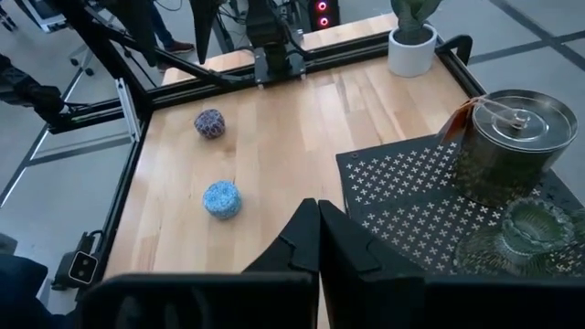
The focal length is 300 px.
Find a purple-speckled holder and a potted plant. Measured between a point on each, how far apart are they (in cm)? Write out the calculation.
Purple-speckled holder: at (210, 122), depth ≈ 62.9 cm
Potted plant: at (413, 37), depth ≈ 60.6 cm
Offset across the image ≈ 45.6 cm
Depth offset = 62.9 - 60.6 = 2.3 cm
Straight-line distance = √(offset across the image² + depth offset²) = √(45.6² + 2.3²) = 45.7 cm
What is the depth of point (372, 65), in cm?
69.8
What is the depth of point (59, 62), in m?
2.995
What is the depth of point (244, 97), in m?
0.726
